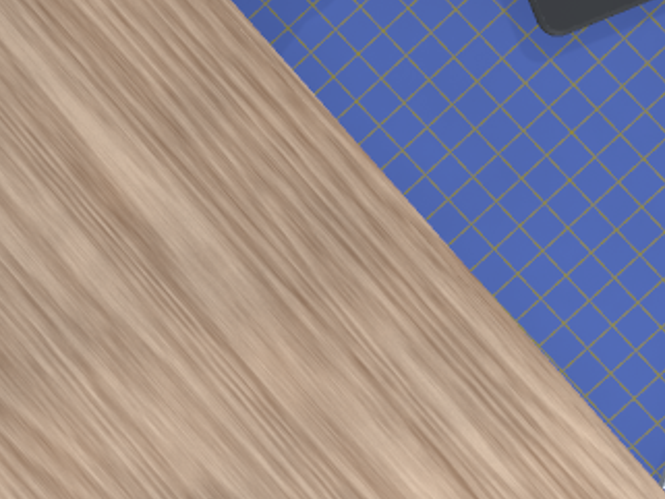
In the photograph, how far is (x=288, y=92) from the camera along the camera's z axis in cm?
59.9

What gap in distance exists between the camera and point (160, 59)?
598mm

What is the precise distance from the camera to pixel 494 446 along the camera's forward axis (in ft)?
1.970

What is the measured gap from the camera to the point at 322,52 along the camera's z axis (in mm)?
801

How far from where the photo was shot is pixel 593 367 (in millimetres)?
803

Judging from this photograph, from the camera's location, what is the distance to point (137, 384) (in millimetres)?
597
